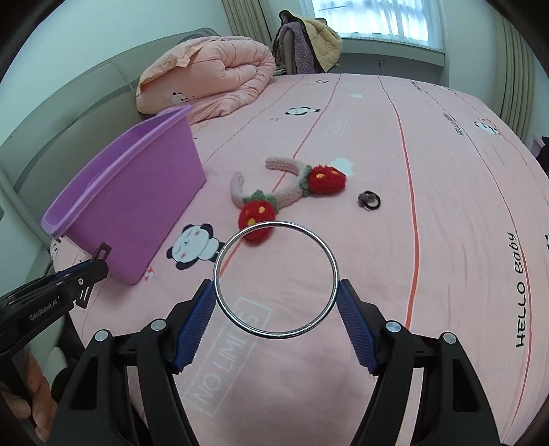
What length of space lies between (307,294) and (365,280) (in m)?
0.074

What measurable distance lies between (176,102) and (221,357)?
1086 millimetres

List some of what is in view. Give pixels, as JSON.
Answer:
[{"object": "silver bangle", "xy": [275, 279]}]

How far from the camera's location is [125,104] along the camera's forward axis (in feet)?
2.610

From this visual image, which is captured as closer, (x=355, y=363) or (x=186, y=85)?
(x=355, y=363)

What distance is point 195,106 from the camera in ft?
2.672

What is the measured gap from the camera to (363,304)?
0.294 ft

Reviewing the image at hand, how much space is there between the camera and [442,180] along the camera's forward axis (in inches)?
12.30

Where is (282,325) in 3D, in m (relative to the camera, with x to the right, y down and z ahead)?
(0.008, 0.105, 0.227)

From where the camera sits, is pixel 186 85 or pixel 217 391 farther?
pixel 186 85

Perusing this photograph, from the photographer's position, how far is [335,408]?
0.151m

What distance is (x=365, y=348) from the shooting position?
71 mm

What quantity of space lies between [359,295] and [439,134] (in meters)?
0.554

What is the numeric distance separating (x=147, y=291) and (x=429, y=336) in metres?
0.409

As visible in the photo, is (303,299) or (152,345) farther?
(303,299)

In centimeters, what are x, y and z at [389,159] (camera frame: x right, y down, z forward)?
(24.1, -15.9, 38.3)

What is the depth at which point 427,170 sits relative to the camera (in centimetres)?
33.9

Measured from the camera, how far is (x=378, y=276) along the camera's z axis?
23.6 centimetres
